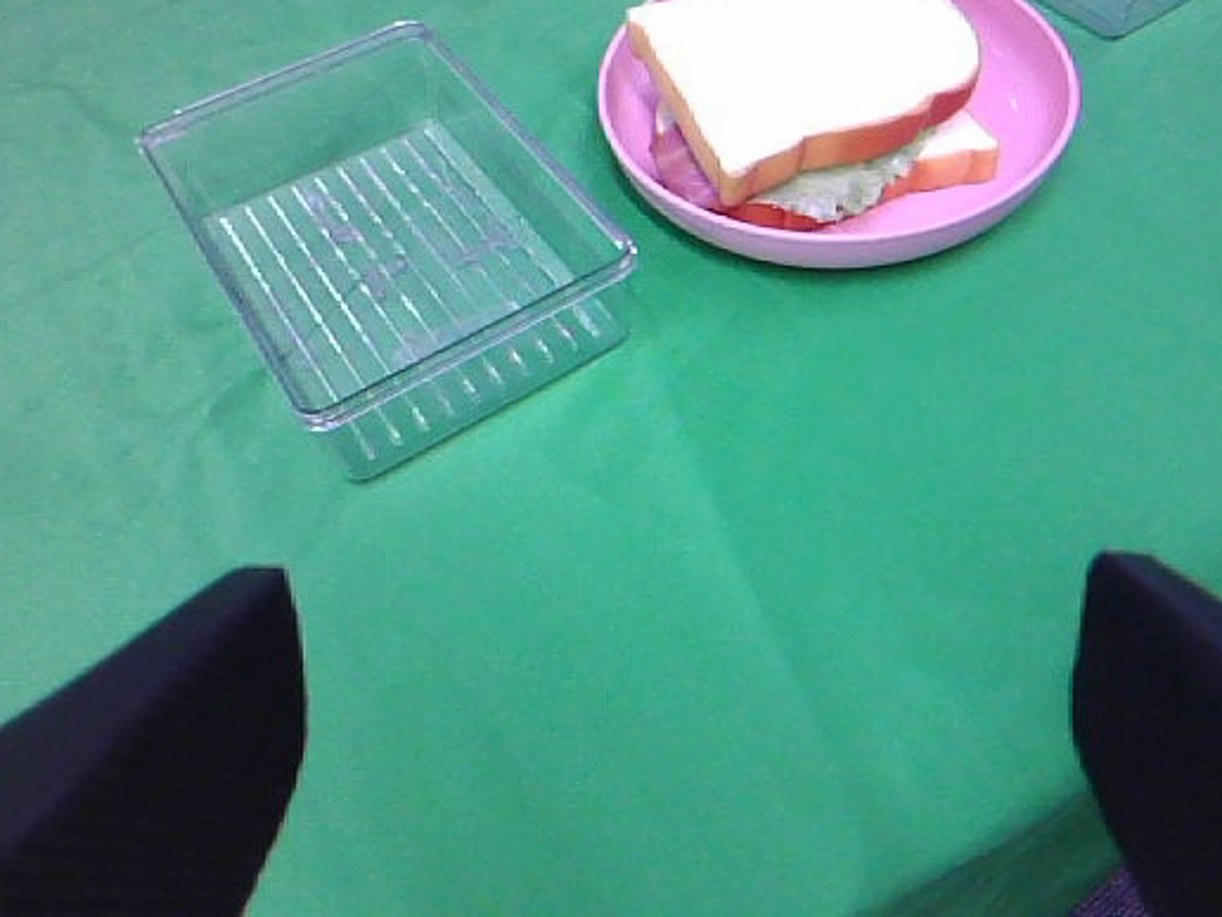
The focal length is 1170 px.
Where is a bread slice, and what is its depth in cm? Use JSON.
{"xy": [818, 67], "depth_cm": 48.8}
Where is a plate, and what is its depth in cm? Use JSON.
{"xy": [1024, 103], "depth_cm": 53.1}
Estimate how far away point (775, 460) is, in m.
0.427
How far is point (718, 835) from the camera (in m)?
0.344
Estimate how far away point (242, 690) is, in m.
0.105
